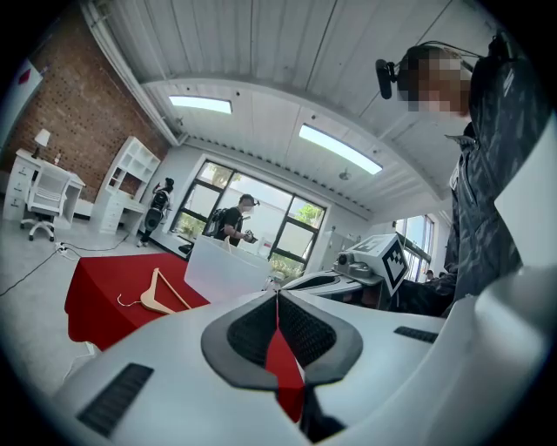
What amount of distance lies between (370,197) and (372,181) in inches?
25.81

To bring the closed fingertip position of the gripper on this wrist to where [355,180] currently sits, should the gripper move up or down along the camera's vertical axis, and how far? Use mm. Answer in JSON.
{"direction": "up", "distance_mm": 992}

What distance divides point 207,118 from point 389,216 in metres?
4.80

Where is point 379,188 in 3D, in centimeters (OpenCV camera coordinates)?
(220.9, -76.2, 240.5)

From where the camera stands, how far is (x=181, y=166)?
3.03m

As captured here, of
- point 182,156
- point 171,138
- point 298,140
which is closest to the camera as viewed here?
point 298,140

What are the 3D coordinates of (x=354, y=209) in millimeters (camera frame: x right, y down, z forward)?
(2115, -387, 3355)

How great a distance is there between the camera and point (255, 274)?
0.46m

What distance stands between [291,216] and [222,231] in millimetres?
2277

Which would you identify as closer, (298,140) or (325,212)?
(298,140)

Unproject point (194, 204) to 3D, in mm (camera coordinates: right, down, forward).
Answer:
(-2369, -537, 3296)

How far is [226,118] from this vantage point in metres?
2.09

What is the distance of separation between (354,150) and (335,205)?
2.06 metres

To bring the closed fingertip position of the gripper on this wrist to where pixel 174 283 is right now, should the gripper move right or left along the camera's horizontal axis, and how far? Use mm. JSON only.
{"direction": "left", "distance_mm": 485}

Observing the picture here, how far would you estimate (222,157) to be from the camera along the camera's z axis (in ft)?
10.44

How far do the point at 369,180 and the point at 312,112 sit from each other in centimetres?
178.1

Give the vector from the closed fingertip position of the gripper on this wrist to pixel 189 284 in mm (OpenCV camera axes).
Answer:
(-438, 240, 414)

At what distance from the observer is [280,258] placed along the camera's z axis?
132.52 inches

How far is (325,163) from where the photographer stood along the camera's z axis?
8.127 feet

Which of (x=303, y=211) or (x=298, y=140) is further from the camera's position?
(x=303, y=211)

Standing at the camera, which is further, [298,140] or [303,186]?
[303,186]

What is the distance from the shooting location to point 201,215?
3.28 meters

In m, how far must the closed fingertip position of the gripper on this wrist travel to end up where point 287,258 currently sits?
3.40

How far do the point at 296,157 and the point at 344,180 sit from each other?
1.21 meters

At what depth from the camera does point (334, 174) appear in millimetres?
2694

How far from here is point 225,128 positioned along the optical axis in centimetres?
239.6

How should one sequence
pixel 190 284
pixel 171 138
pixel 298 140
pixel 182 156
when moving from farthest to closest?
pixel 182 156 → pixel 171 138 → pixel 298 140 → pixel 190 284
